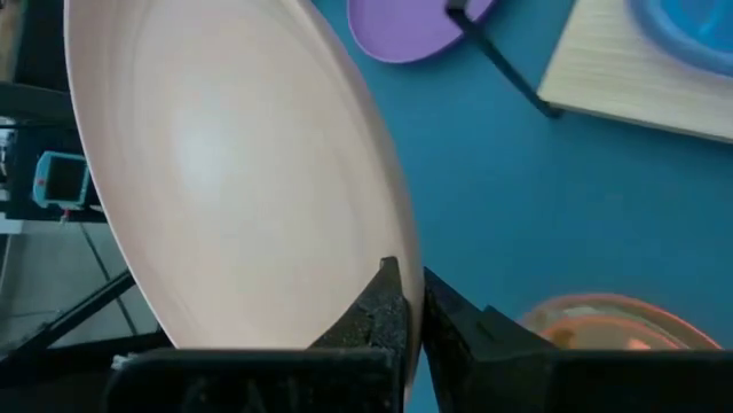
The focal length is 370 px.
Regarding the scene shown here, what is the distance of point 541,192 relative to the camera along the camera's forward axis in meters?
0.299

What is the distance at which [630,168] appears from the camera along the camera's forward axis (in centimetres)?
26.1

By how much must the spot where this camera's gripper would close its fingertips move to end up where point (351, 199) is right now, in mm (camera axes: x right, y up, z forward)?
(-16, 22, 7)

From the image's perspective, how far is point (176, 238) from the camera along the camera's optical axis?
19.3 centimetres

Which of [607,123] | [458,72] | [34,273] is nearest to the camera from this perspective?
[607,123]

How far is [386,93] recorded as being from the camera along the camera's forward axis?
0.409m

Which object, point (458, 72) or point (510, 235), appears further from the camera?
point (458, 72)

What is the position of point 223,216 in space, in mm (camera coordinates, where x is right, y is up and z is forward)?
(-68, -3, 175)

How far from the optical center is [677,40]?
20.7 cm

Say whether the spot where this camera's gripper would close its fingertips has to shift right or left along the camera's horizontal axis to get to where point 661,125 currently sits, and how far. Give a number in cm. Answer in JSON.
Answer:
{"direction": "right", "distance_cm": 16.4}

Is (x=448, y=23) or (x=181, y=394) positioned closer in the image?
(x=181, y=394)

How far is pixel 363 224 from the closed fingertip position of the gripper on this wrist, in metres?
0.019

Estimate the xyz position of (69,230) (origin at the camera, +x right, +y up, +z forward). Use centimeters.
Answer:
(-310.7, -21.4, 382.6)

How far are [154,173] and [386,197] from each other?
0.154 metres

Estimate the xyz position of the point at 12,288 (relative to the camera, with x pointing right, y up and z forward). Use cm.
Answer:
(-398.8, -88.4, 412.8)

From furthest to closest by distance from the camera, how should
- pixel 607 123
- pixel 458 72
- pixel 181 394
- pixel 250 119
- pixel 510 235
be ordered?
pixel 458 72 → pixel 510 235 → pixel 607 123 → pixel 250 119 → pixel 181 394

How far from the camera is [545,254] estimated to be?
293 mm

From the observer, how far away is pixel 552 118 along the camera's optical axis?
0.975ft

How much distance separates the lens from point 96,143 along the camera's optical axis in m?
0.185

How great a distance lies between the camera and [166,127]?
17.4 cm

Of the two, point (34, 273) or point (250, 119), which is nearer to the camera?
point (250, 119)

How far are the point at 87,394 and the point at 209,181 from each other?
562 millimetres

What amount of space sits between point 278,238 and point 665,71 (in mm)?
239

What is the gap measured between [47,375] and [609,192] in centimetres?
72.2

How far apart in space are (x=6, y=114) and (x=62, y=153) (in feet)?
6.874

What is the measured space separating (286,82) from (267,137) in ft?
0.090

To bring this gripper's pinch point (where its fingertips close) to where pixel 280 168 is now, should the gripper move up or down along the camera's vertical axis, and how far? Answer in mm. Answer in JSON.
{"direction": "up", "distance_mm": 34}
